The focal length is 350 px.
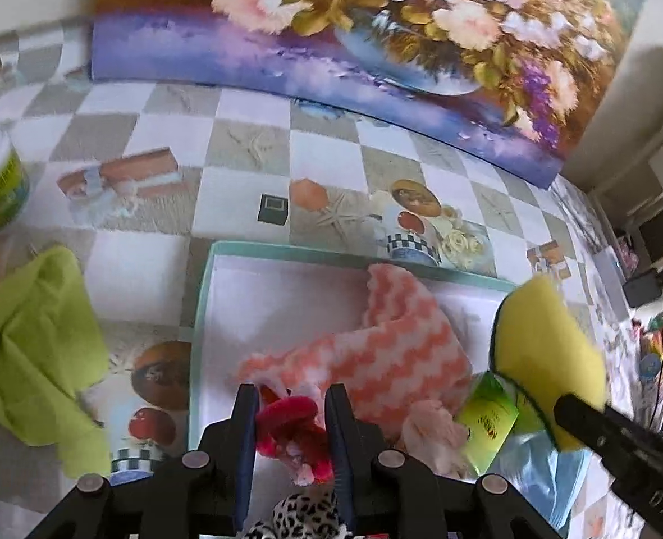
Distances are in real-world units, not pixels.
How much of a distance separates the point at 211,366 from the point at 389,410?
9.9cm

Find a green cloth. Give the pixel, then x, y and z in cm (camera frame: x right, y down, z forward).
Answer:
(26, 353), at (-16.5, 4.2, 12.8)

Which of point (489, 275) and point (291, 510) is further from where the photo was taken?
point (489, 275)

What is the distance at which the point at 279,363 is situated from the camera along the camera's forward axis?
0.171m

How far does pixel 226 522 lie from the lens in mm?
58

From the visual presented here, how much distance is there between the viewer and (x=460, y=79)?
0.314 metres

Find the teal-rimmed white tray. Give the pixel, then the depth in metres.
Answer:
(200, 314), 0.165 metres

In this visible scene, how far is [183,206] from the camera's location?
0.219 m

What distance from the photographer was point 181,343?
7.08 inches

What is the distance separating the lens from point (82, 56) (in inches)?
9.91

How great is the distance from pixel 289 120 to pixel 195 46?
0.118m

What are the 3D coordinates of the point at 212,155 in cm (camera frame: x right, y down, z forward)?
(-9.0, -9.1, 24.7)

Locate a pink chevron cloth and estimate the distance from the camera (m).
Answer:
(380, 348), 0.167 m

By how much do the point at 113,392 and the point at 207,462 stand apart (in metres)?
0.124

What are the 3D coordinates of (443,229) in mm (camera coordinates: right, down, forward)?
(102, -37, 299)

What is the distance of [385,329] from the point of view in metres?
0.172

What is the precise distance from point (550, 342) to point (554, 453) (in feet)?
0.367

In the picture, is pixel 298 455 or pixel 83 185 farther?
pixel 83 185

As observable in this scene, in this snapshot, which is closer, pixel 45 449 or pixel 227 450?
pixel 227 450

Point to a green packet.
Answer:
[487, 418]

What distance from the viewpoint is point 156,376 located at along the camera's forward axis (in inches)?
6.54

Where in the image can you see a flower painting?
(346, 5)
